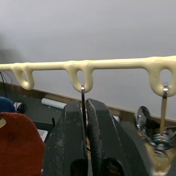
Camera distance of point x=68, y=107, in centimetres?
9cm.
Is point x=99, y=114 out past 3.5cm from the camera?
Yes.
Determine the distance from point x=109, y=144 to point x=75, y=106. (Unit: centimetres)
3cm.
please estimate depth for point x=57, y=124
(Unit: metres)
0.08m.
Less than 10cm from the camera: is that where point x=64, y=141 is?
Yes.
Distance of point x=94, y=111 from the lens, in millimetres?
83mm.
